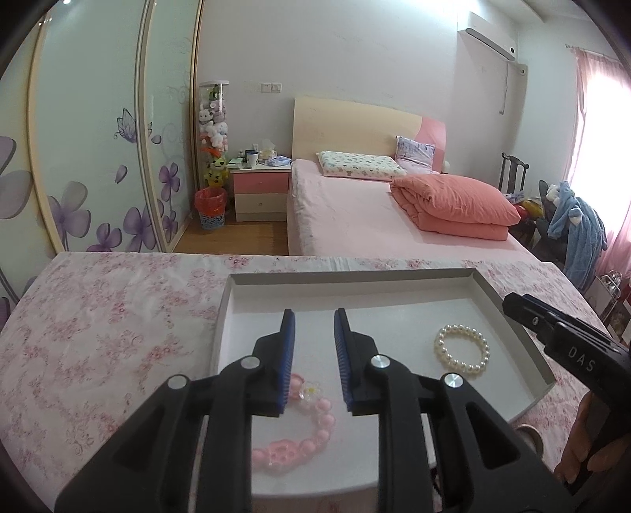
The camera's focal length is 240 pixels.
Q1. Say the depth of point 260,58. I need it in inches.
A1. Somewhere near 57.8 inches.

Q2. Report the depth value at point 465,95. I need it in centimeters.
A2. 173.3 centimeters from the camera.

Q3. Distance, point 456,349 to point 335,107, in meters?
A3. Roughly 2.053 meters in a straight line.

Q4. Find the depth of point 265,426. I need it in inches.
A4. Roughly 5.8 inches.

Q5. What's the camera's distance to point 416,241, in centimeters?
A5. Approximately 104.4 centimeters.

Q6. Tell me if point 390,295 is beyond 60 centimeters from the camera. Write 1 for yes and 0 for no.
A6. 0

